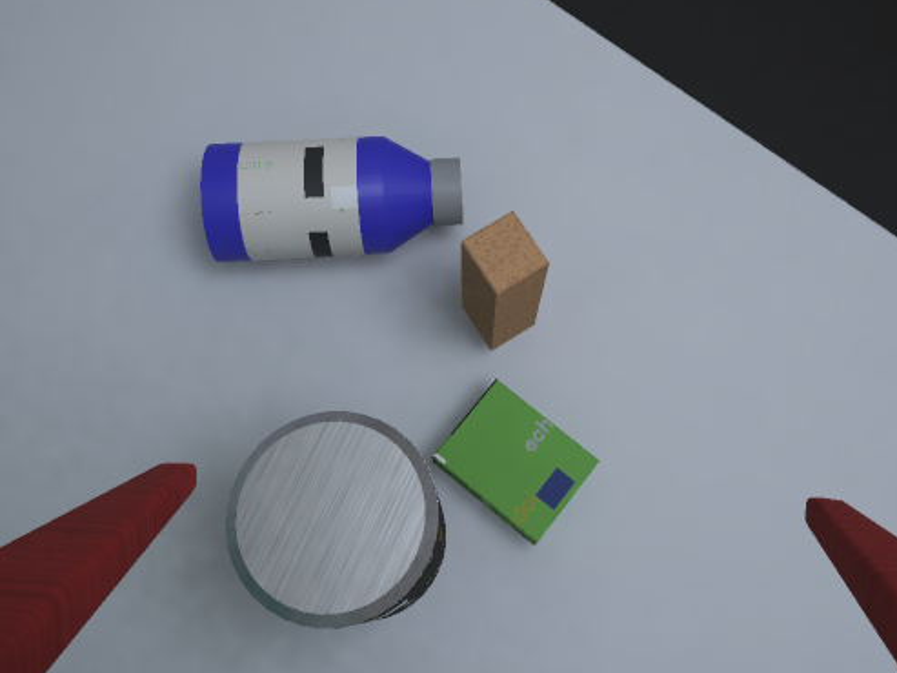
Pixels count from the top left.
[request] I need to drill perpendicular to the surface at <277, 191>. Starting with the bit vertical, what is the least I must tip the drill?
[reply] roughly 15 degrees
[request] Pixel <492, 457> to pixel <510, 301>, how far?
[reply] roughly 7.3 centimeters
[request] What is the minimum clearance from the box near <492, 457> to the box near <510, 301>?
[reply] roughly 1.6 centimeters
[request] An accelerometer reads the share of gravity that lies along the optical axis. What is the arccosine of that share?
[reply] roughly 15 degrees
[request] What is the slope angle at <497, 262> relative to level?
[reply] roughly 0 degrees
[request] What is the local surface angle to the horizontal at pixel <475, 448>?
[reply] roughly 0 degrees
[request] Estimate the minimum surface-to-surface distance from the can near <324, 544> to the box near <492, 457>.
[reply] roughly 0.9 centimeters
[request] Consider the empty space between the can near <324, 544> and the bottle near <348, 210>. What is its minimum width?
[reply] roughly 8.7 centimeters
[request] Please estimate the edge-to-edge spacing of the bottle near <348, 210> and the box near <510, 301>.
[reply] roughly 2.6 centimeters
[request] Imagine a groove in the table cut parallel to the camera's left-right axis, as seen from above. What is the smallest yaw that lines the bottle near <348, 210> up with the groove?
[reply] roughly 3 degrees
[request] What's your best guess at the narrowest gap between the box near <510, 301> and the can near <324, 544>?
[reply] roughly 6.3 centimeters
